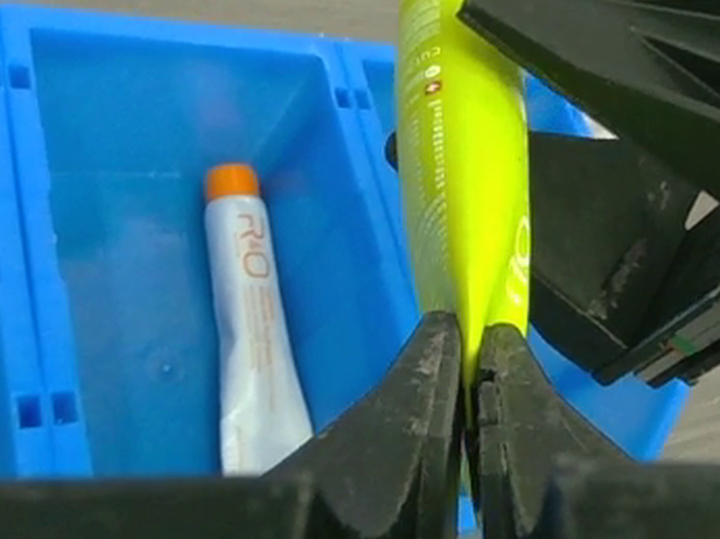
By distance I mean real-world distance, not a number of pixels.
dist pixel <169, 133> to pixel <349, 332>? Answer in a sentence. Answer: Taking depth into account, pixel <169, 133> and pixel <349, 332> are 13.9cm apart.
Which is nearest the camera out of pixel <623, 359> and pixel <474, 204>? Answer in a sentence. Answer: Depth-wise, of pixel <623, 359> and pixel <474, 204>, the nearer is pixel <474, 204>.
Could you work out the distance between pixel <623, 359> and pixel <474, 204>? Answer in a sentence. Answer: The straight-line distance between pixel <623, 359> and pixel <474, 204> is 8.1cm.
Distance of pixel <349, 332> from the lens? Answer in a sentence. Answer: The camera depth at pixel <349, 332> is 43.1cm.
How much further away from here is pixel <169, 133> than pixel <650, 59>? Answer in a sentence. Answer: Pixel <169, 133> sits deeper in the scene than pixel <650, 59>, by 29.0cm.
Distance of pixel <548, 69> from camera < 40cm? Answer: yes
